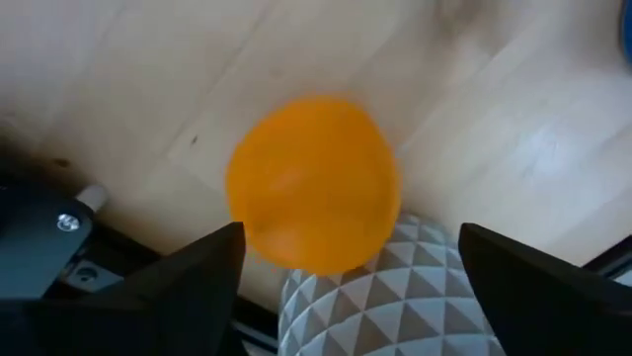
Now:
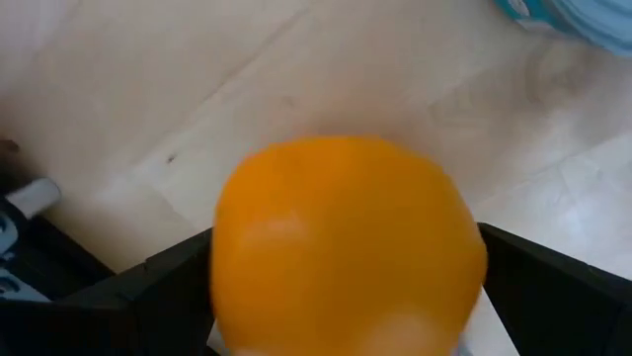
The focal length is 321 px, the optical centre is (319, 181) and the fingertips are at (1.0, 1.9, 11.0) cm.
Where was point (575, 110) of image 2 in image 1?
[473, 34]
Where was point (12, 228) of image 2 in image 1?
[86, 220]
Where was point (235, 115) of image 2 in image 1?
[237, 91]
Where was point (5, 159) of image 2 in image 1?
[59, 173]
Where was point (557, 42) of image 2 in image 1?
out of view
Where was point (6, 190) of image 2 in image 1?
[71, 194]
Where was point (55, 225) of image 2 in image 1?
[108, 224]
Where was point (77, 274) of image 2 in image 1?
[134, 258]
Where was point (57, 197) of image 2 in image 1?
[106, 198]
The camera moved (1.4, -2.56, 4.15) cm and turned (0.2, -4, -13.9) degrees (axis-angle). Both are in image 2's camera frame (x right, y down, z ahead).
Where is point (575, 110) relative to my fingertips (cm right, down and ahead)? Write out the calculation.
In image 1: (473, 34)
Lens distortion: small
Corrected for the turn = (473, 34) rotated by (-0.2, 4, 13.9) degrees = (534, 75)
Disparity in x = 534 - 575 = -41 px
Pixels from centre = 534 - 319 = 215 px
Depth = (focal length * move right - pixels from centre * move ahead) / disparity = (321 * 1.4 - 215 * 4.15) / (-41) = (449.4 - 892.25) / (-41) = -442.85 / (-41) = 10.8 cm
Right of the camera = (x - centre x) * depth / focal length = (575 - 319) * 10.8 / 321 = 8.6 cm
Down from the camera = (y - centre y) * depth / focal length = (110 - 181) * 10.8 / 321 = -2.4 cm
From the fingertips = (right, down, depth) - fingertips = (8.6, -2.4, 10.8) - (1.0, 1.9, 11.0) = (7.6, -4.3, -0.2) cm
Would the fingertips close on that exact spot? no
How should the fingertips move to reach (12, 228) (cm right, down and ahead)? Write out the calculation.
In image 1: (86, 220)
Lens distortion: small
Corrected for the turn = (86, 220) rotated by (-0.2, 4, 13.9) degrees = (116, 167)
Disparity in x = 116 - 12 = 104 px
Pixels from centre = 116 - 319 = -203 px
Depth = (focal length * move right - pixels from centre * move ahead) / disparity = (321 * 1.4 - (-203) * 4.15) / 104 = (449.4 - (-842.45)) / 104 = 1291.85 / 104 = 12.4 cm
Right of the camera ≈ -12.0 cm
Down from the camera ≈ 1.9 cm
From the fingertips = (right, down, depth) - fingertips = (-12.0, 1.9, 12.4) - (1.0, 1.9, 11.0) = (-13.0, 0.0, 1.4) cm
Would the fingertips close on that exact spot? no
